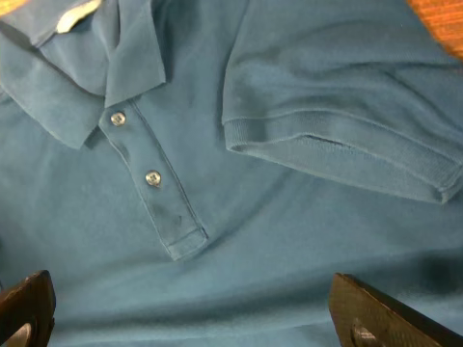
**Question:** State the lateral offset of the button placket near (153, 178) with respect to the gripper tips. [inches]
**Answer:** Should be 1.5 in to the left.

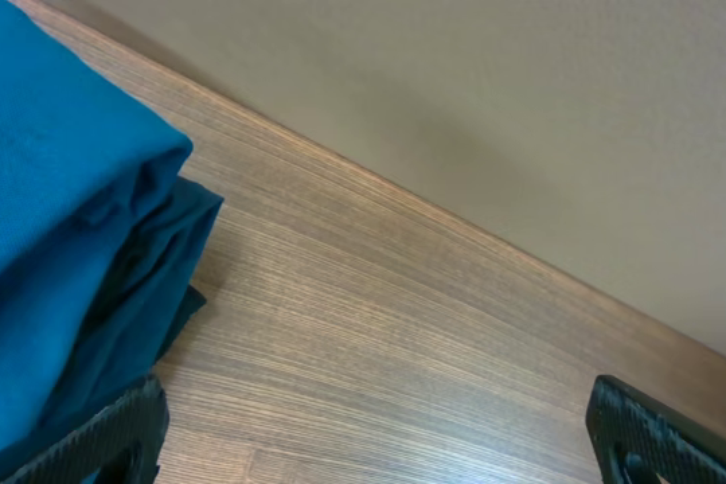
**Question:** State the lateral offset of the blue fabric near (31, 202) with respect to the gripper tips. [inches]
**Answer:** Should be 5.5 in to the left.

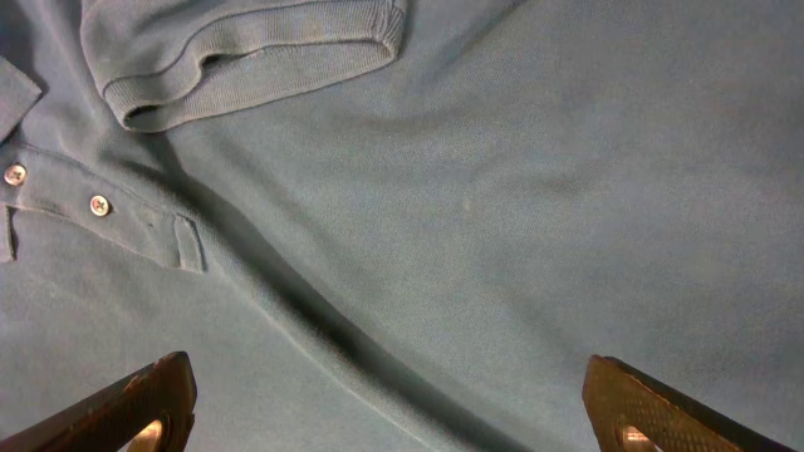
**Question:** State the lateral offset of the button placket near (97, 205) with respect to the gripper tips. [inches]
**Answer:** Should be 7.0 in to the left.

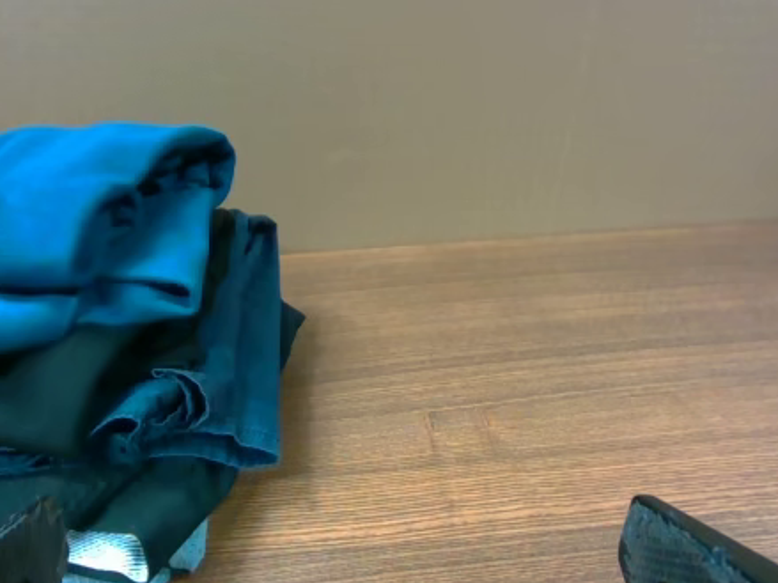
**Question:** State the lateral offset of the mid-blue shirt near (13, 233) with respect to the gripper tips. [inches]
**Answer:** Should be 6.4 in to the left.

